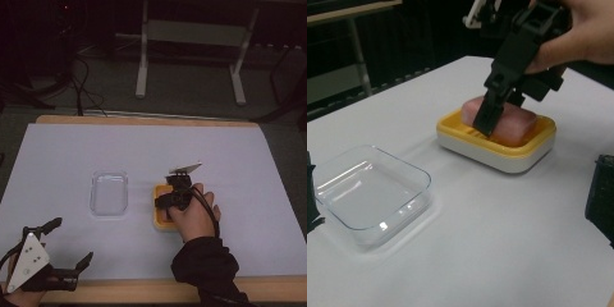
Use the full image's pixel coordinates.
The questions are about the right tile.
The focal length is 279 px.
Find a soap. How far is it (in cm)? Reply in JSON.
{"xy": [512, 122], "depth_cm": 30.0}
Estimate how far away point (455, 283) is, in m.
0.211
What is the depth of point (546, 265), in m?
0.213
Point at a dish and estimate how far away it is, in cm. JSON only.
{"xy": [499, 154], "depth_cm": 29.8}
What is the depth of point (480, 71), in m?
0.638
